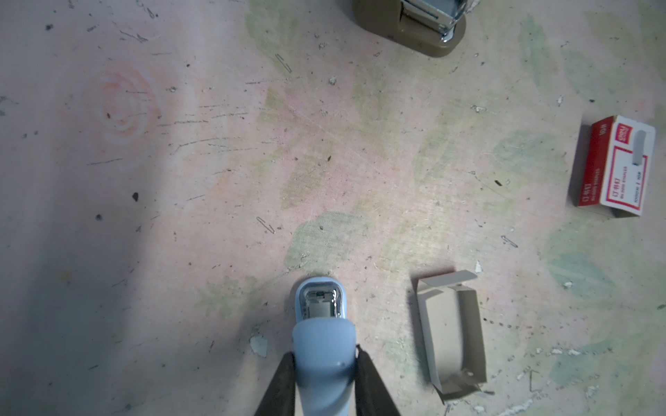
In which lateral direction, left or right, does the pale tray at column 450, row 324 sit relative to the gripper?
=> right
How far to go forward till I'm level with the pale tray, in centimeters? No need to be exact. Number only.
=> 4
